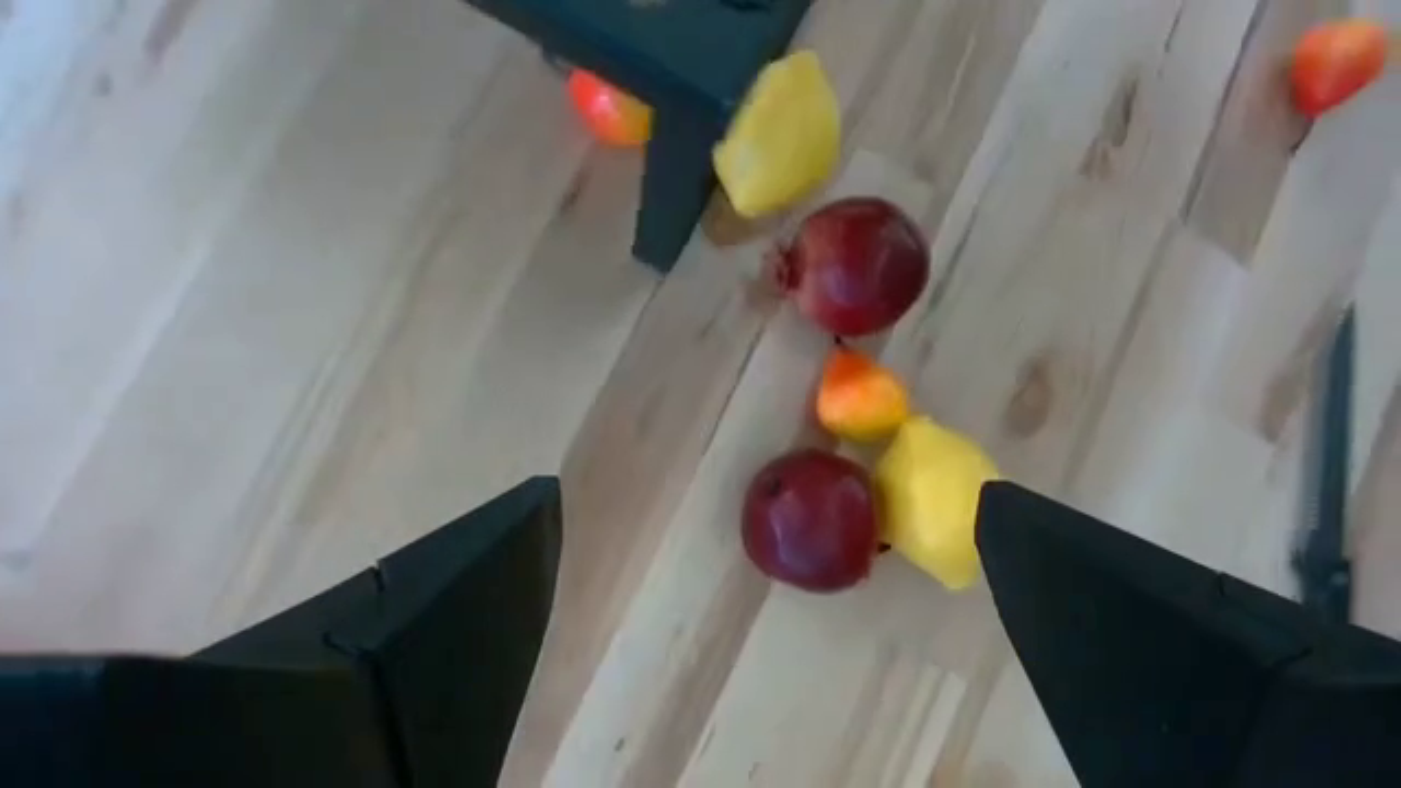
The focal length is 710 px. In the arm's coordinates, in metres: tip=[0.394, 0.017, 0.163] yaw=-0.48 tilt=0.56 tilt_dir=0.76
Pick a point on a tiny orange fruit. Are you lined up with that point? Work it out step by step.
Tiny orange fruit: pixel (859, 395)
Going straight down, the gripper lands at: (651, 525)
Gap right in the picture ≈ 0.068 m
Gap up in the picture ≈ 0.045 m
Picture right, in the arm's axes = (cos(yaw), sin(yaw)) = (cos(-0.48), sin(-0.48)) = (0.887, -0.462)
Picture up, in the arm's axes = (-sin(yaw), cos(yaw)) = (0.462, 0.887)
Move = gap right × picture right + gap up × picture up = 0.068 × (0.887, -0.462) + 0.045 × (0.462, 0.887) = (0.081, 0.008) m
Goal = tip + move = (0.394, 0.017) + (0.081, 0.008) = (0.475, 0.025) m
Distance to move = √(0.081² + 0.008²) = 0.081 m
Lined up (within 0.02 m)? 0.081 ≥ 0.02, so no
